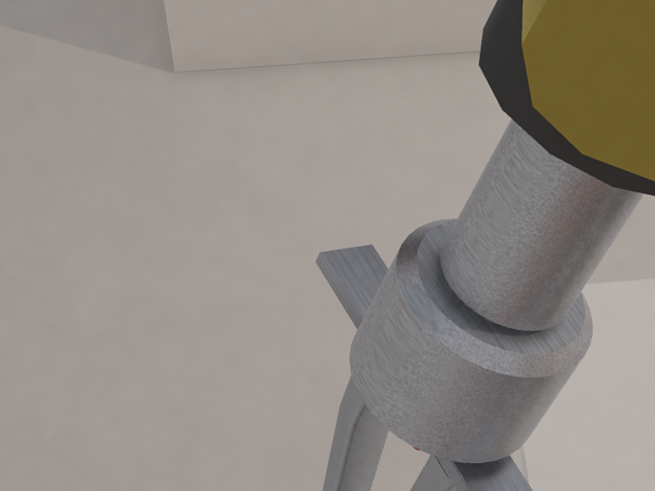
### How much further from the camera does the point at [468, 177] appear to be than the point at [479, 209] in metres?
1.55 meters

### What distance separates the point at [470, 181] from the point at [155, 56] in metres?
0.47 meters

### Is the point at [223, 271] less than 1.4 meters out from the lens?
No

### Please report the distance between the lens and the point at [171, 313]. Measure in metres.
1.88 meters

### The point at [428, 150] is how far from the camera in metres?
2.01 meters

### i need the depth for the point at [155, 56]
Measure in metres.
2.09 meters

